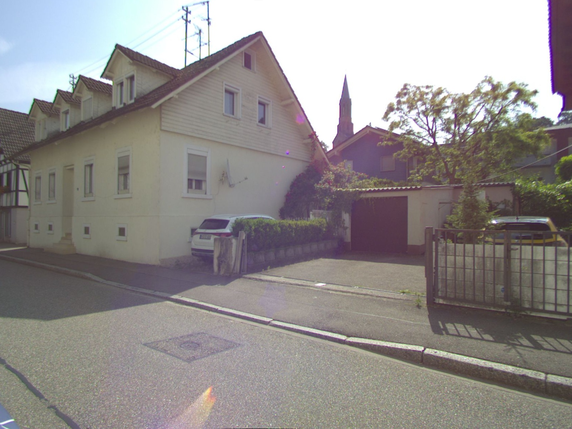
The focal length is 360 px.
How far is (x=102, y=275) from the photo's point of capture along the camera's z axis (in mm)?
9991

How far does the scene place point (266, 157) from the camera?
15647mm

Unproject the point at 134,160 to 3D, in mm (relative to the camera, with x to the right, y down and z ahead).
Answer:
(-5342, -1860, 12278)

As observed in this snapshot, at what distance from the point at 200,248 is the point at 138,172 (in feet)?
12.1

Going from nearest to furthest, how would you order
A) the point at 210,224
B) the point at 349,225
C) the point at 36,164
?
1. the point at 210,224
2. the point at 349,225
3. the point at 36,164

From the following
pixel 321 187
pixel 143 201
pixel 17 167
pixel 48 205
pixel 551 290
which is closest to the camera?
pixel 551 290

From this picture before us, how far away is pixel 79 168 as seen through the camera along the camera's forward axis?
15195mm

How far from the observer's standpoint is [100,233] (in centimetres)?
1371

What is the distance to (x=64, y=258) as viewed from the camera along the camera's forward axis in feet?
46.3

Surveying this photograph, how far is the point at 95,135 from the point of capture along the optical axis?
561 inches

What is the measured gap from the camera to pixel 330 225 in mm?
13845

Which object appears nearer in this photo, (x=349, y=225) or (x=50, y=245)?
(x=349, y=225)

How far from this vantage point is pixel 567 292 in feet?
17.7

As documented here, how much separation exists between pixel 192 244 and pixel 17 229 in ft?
59.2

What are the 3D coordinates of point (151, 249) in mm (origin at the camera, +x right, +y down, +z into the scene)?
(-4441, 1118, 11500)

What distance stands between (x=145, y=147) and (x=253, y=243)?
17.1 feet

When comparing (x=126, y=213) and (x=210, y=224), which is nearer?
(x=210, y=224)

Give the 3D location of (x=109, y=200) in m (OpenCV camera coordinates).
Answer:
(-6.86, -0.53, 13.44)

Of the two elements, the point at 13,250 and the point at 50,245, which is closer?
the point at 50,245

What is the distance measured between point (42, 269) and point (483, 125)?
22.9 m

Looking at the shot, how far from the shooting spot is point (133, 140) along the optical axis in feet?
40.6

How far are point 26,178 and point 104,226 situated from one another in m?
13.7

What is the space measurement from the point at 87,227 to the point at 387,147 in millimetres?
22982
